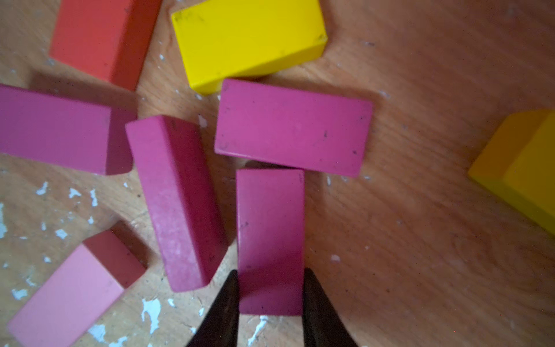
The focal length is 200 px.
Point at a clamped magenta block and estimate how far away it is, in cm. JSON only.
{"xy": [270, 228], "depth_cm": 8.2}
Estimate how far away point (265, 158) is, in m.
0.083
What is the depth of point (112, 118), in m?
0.087
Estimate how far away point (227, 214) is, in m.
0.101
